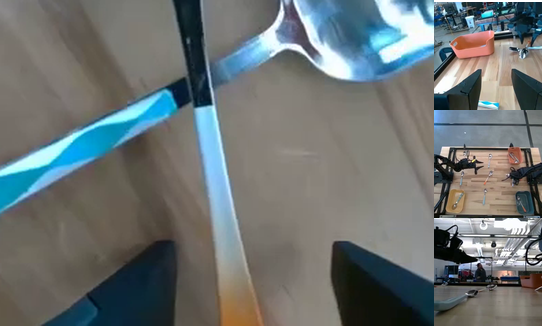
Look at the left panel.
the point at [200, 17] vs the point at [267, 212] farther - the point at [267, 212]
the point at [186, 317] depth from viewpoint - 11 cm
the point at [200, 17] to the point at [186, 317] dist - 7 cm
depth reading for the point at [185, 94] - 9 cm
